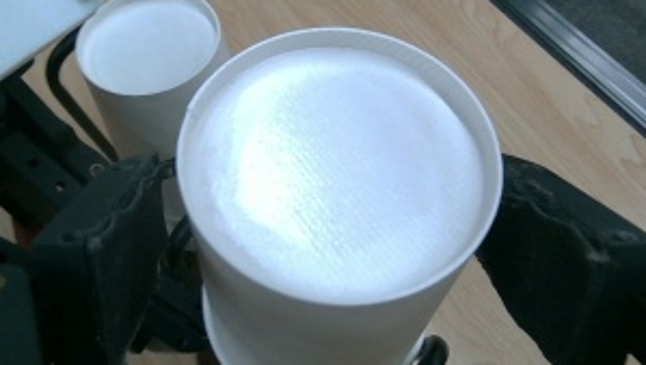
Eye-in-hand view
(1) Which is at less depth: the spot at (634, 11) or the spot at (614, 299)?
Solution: spot at (614, 299)
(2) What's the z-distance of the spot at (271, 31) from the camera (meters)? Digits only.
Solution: 0.364
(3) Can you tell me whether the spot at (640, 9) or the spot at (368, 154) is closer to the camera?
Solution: spot at (368, 154)
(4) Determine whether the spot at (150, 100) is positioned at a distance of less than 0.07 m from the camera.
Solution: No.
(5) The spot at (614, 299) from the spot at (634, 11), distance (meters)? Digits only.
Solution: 1.498
